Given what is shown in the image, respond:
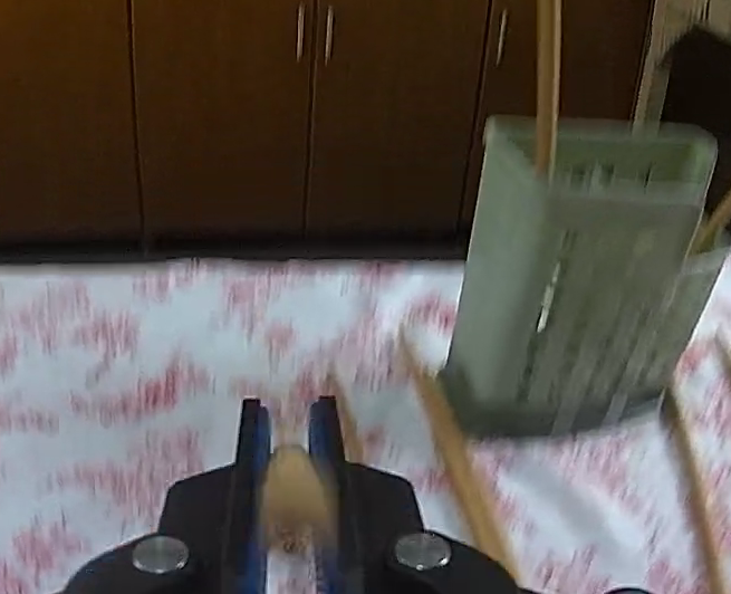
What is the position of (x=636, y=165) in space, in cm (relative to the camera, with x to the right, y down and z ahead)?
(14.1, -6.5, 33.0)

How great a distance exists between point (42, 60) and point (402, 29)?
76.0 cm

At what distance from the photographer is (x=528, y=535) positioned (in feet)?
0.957

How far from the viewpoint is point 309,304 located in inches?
16.41

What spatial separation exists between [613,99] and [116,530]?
1567mm

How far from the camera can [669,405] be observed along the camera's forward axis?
14.50 inches

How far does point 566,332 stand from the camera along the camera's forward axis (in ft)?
0.992

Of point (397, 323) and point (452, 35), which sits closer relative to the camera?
point (397, 323)

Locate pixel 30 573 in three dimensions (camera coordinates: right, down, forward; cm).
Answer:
(-13.3, 11.6, 24.0)

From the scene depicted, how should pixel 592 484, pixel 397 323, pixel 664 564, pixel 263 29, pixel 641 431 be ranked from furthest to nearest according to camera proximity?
pixel 263 29
pixel 397 323
pixel 641 431
pixel 592 484
pixel 664 564

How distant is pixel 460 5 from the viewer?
1.353 metres

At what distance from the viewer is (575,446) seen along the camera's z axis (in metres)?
0.340

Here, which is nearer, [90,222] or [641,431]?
[641,431]

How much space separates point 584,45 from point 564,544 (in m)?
1.408

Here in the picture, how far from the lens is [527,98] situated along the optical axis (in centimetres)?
151.2

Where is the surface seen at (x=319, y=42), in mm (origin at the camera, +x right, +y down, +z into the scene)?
(-88, -524, 1347)

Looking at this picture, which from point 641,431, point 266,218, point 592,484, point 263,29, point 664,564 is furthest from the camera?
point 266,218

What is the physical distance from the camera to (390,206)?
5.308ft

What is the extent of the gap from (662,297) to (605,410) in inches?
2.83

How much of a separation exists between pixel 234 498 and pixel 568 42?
155.1 cm

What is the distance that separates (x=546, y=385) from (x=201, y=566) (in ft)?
0.863

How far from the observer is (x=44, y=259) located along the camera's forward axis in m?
1.502

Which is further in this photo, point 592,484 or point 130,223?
point 130,223
